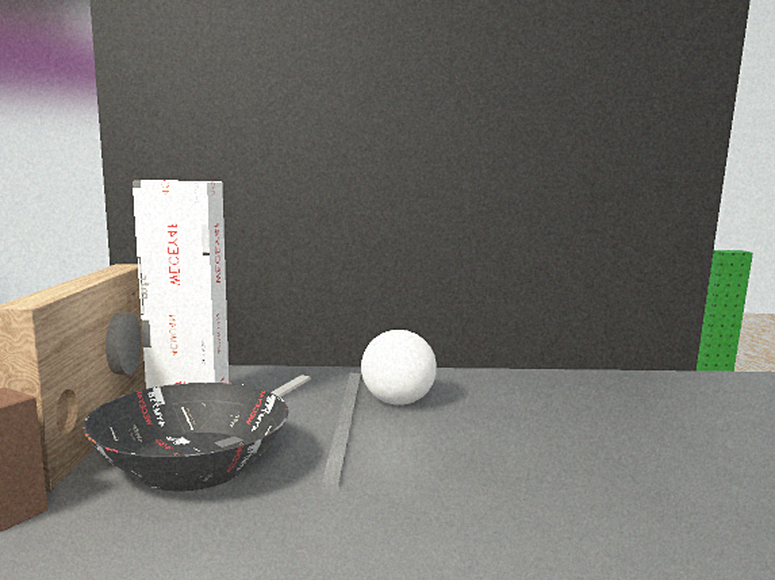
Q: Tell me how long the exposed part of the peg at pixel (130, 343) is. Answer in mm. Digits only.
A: 10
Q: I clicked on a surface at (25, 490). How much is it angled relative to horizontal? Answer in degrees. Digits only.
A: 90
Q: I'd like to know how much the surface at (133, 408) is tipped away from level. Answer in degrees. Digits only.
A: 56
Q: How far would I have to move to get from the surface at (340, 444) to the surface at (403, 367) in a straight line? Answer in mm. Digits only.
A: 95
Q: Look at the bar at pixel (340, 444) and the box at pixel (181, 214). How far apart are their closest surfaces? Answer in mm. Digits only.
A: 96
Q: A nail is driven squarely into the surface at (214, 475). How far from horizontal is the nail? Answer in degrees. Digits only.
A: 42
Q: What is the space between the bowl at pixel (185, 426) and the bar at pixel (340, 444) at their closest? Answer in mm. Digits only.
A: 40
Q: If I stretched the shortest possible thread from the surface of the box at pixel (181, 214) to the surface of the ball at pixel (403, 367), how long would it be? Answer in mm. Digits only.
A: 116
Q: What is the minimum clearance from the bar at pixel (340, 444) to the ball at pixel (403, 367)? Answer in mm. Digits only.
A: 15
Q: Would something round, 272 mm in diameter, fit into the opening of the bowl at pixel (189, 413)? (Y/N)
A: N
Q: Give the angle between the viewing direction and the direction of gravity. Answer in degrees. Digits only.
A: 80
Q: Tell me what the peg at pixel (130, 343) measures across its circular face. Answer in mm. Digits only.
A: 50
